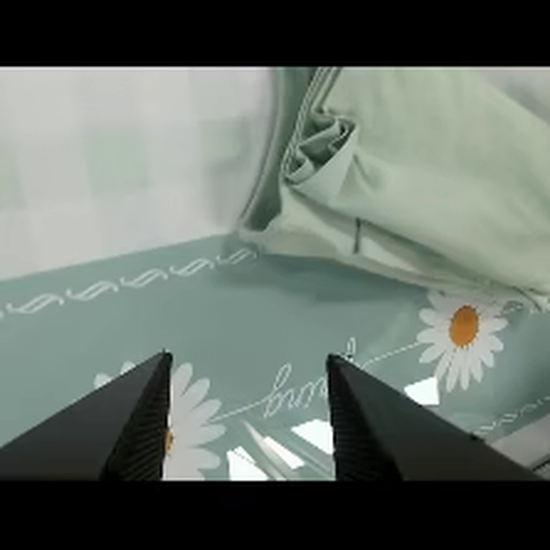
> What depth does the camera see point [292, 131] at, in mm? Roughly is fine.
423 mm
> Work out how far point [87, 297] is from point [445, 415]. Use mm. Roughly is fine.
353 mm
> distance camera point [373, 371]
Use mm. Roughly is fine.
498 mm
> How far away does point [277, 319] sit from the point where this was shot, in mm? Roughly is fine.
440 mm
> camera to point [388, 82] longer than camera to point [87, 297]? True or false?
true
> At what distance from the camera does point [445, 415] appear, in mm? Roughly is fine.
553 mm
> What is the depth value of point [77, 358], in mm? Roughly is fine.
363 mm
